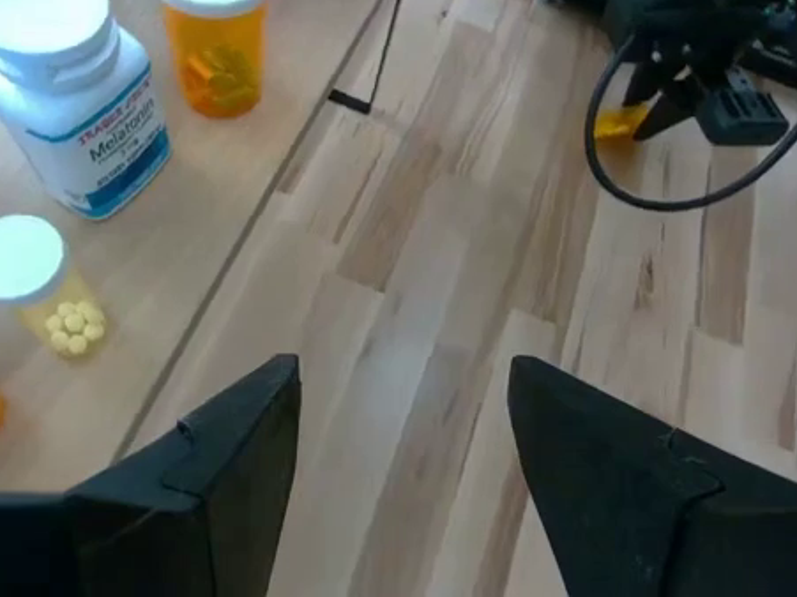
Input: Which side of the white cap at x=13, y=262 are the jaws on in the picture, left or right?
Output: right
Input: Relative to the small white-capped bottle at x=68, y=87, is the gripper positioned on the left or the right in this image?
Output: right
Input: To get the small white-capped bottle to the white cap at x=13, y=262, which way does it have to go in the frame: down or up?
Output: down
